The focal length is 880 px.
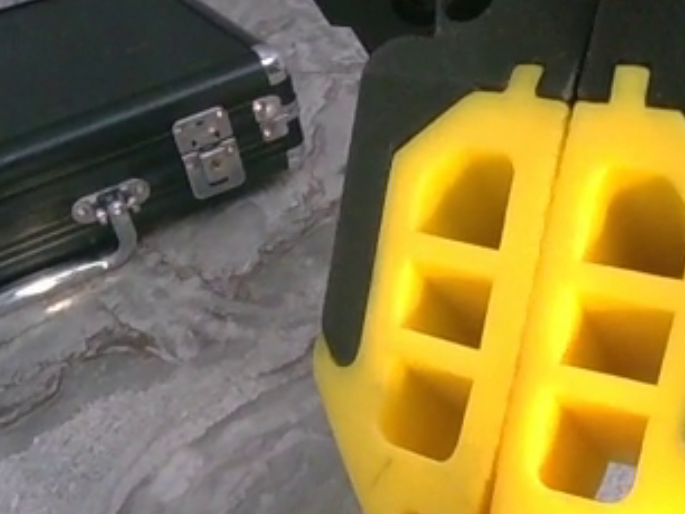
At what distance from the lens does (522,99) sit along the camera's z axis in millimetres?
95

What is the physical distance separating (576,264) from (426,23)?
0.171 ft

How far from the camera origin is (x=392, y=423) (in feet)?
0.333

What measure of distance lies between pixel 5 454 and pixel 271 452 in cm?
10.5

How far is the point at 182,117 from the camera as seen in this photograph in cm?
42.2

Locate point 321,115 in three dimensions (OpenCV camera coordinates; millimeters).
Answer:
(-11, -82, 529)

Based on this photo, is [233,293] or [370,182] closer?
[370,182]

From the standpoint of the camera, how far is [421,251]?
0.099 m

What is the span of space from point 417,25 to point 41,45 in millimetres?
409

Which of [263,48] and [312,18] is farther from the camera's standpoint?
[312,18]

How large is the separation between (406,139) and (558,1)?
0.074 feet

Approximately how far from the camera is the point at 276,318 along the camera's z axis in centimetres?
38.4

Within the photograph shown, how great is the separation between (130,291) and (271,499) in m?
0.151

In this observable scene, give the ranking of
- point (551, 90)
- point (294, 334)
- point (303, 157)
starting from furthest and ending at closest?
point (303, 157) → point (294, 334) → point (551, 90)

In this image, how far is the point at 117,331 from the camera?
394 mm

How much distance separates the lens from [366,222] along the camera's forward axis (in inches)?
4.09

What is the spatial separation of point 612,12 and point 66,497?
0.936 ft

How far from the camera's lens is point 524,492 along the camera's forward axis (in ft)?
0.291

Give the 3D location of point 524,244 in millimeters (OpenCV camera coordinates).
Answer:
(19, -1, 92)

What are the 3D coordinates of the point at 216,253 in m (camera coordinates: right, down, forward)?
(-0.059, -0.001, 0.430)

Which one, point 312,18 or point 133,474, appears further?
point 312,18

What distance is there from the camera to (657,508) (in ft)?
0.268

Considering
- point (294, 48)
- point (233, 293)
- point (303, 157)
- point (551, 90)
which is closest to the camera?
point (551, 90)
